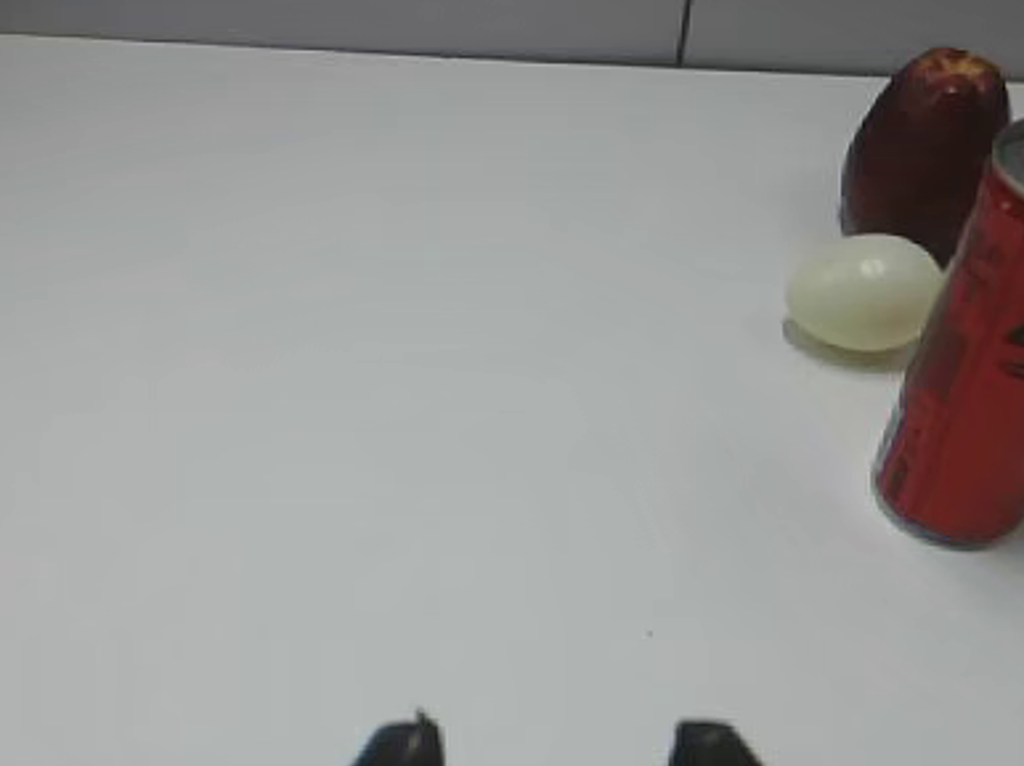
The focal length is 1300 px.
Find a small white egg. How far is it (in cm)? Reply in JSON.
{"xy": [863, 290], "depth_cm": 48.8}
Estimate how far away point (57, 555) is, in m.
0.425
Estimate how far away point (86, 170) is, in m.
0.578
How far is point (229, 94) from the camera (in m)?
0.630
